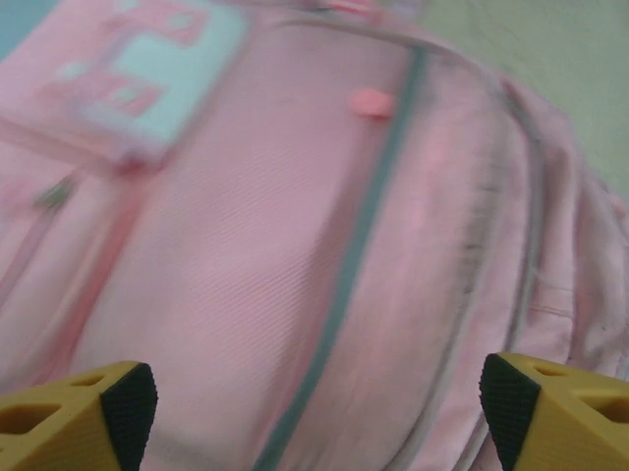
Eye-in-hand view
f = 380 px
### Can you tell how far the point at (197, 87) is from the camera? I need it in inches.
The depth is 7.8 inches.

### What's the camera's distance to the point at (65, 130)? I need it in inches.
7.8 inches.

### camera-to-point at (609, 135) minus camera-to-point at (73, 93)? I need it in inches.
Depth difference is 2.5 inches.

